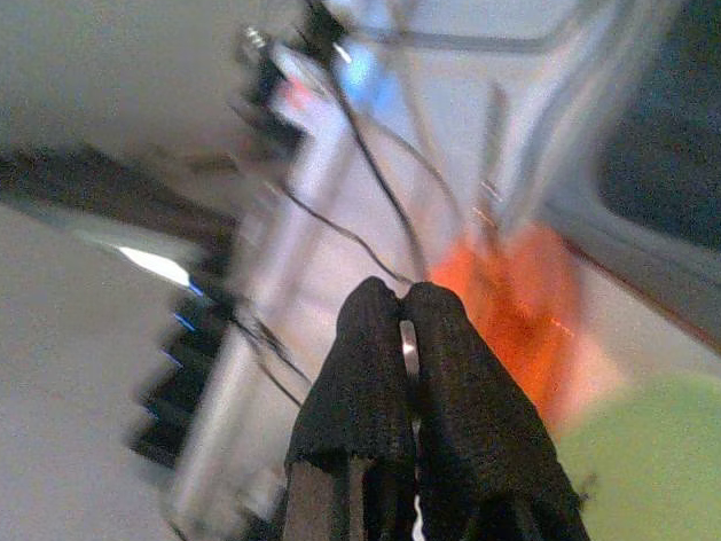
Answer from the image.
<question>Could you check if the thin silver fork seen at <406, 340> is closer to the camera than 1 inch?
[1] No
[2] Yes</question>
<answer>1</answer>
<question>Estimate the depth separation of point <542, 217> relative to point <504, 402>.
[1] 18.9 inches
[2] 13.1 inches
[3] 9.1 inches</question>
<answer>2</answer>
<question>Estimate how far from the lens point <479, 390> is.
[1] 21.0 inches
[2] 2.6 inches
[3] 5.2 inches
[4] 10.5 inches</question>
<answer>2</answer>
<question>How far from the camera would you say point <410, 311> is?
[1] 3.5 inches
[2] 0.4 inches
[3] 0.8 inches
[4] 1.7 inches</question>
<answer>1</answer>
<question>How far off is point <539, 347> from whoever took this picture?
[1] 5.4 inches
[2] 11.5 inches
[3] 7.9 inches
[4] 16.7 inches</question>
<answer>2</answer>
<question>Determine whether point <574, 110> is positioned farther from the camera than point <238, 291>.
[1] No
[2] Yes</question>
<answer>1</answer>
